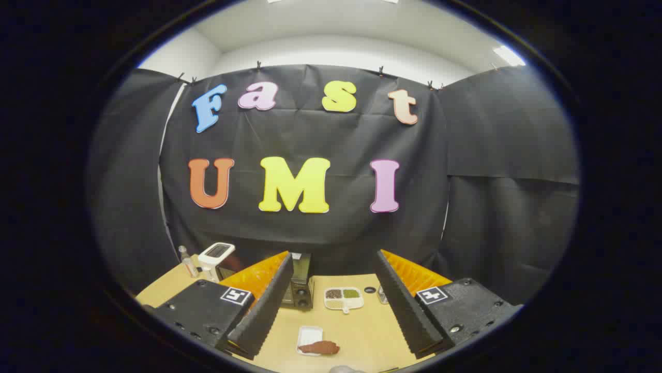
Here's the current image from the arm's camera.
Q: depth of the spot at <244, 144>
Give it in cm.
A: 75
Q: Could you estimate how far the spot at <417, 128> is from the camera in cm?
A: 82
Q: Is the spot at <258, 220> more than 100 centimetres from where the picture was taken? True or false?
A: false
